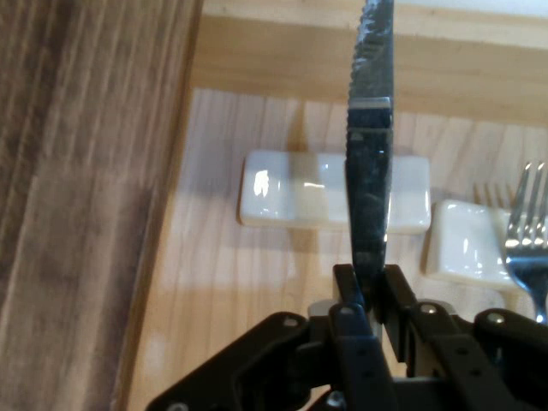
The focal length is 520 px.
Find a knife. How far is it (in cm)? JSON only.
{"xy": [368, 167], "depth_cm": 15.8}
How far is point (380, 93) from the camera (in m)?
0.151
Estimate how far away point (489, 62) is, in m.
0.246
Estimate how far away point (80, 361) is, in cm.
19.0
